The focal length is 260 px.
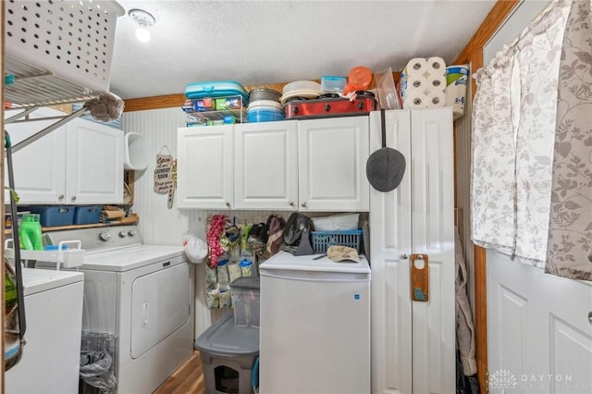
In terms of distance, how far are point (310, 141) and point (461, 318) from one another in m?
1.58

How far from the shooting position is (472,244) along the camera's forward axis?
5.76 ft

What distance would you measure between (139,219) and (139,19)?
1.84 meters

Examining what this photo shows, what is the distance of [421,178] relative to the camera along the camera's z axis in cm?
169

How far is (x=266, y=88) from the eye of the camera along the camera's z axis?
2.15 meters

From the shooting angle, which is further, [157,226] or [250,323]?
[157,226]

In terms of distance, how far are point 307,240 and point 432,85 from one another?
1376 mm

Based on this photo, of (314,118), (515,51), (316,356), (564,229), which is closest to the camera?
(564,229)

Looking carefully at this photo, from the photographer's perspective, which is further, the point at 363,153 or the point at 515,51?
the point at 363,153

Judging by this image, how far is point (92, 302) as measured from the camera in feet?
5.58

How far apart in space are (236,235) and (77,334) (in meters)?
1.18

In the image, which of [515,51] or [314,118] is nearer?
[515,51]

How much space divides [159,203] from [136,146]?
24.3 inches

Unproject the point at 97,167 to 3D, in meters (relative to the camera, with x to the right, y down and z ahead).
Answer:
(-1.67, -0.25, 2.19)

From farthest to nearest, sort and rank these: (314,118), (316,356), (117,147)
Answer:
(117,147) → (314,118) → (316,356)

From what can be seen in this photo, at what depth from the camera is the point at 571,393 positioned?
0.95 m

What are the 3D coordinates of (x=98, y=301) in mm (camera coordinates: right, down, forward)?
(-1287, 684, 1694)

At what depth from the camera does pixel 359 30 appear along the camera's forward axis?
1.65 meters

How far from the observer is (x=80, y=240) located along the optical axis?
6.21 feet

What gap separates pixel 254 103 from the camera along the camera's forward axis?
207 centimetres

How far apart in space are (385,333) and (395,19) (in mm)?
1945

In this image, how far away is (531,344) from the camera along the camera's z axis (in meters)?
1.18

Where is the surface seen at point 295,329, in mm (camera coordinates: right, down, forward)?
(-3, 820, 1606)
